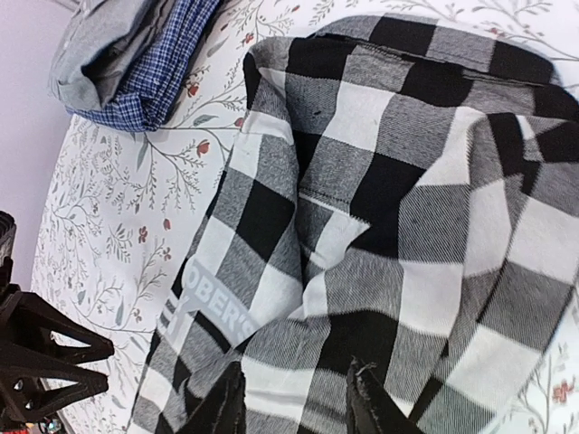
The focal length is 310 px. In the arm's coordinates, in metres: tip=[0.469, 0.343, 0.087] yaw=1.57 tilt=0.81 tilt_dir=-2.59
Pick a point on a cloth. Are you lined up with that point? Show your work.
Cloth: pixel (391, 223)
Going straight down, the gripper lands at: (352, 341)
Offset right in the image ≈ 0.021 m
Offset up in the image ≈ 0.059 m
Image right, in the arm's axes = (cos(yaw), sin(yaw)) = (cos(1.57), sin(1.57)) = (0.001, 1.000)
Image up, in the arm's axes = (-sin(yaw), cos(yaw)) = (-1.000, 0.001)
Move = offset right × image right + offset up × image up = 0.021 × (0.001, 1.000) + 0.059 × (-1.000, 0.001) = (-0.059, 0.021) m
New position = tip + move = (0.469, 0.343) + (-0.059, 0.021) = (0.410, 0.364) m
Distance to move = √((-0.059)² + 0.021²) = 0.063 m
Lined up (within 0.02 m)? 0.063 ≥ 0.02, so no
